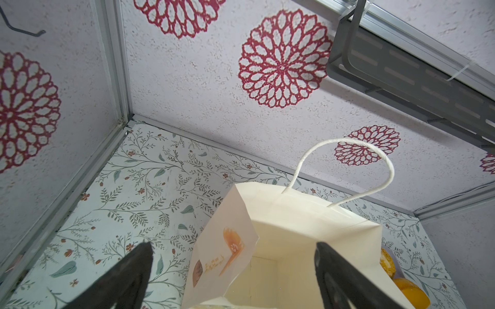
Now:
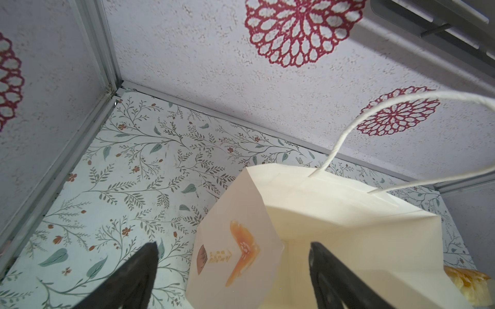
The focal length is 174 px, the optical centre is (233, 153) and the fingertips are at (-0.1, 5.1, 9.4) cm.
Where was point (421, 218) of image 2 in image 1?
[370, 227]
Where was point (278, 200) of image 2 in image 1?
[262, 215]
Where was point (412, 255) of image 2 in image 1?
[363, 256]
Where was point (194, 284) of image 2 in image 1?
[189, 297]
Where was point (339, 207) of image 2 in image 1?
[310, 220]
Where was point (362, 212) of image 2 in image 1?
[328, 225]
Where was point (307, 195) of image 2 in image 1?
[283, 209]
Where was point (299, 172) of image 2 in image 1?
[274, 189]
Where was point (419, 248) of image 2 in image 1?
[367, 251]
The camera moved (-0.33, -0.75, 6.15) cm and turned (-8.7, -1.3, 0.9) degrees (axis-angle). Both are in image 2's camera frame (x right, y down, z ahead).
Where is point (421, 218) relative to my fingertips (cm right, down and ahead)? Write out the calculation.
In image 1: (370, 227)
Lens distortion: small
With the camera's turn undone = (370, 227) rotated by (8.7, 1.3, -0.9) degrees = (370, 196)
Shift in x = 370 - 421 = -51 px
Pixels from centre = 370 - 233 = 137 px
Depth = (focal length * move right - pixels from centre * move ahead) / shift = (174 * (-0.33) - 137 * 6.15) / (-51) = (-57.42 - 842.55) / (-51) = -899.97 / (-51) = 17.6 cm
Right of the camera ≈ 19.3 cm
Down from the camera ≈ 6.2 cm
From the fingertips = (right, down, depth) - fingertips = (19.3, 6.2, 17.6) - (-0.1, 5.1, 9.4) = (19.4, 1.1, 8.2) cm
If I closed now, would that point be between the fingertips? no
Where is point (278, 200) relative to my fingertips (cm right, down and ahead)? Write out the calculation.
In image 1: (262, 215)
Lens distortion: small, but non-square pixels can throw off triangulation
Estimated depth ≈ 20.1 cm
Right of the camera ≈ 5.3 cm
Down from the camera ≈ 5.2 cm
From the fingertips = (right, down, depth) - fingertips = (5.3, 5.2, 20.1) - (-0.1, 5.1, 9.4) = (5.4, 0.1, 10.7) cm
If I closed now, would that point be between the fingertips? no
